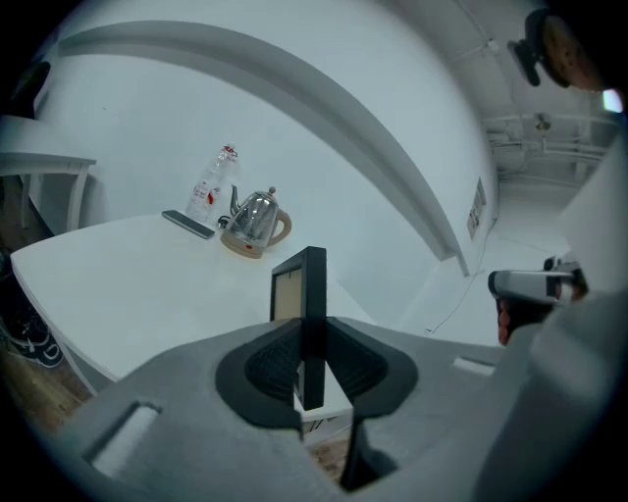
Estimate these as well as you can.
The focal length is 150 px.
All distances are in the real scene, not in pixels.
The segment joining the spot at (428, 146) and the spot at (368, 240) has a length of 599 millimetres.
The depth of the spot at (368, 240) is 777 millimetres.
The distance of the spot at (200, 336) from the spot at (380, 168) is about 882 millimetres.
In this photo, of the spot at (354, 135) and the spot at (380, 168), the one closer to the camera is the spot at (354, 135).
As far as I can tell, the spot at (243, 254) is 420 millimetres from the camera.
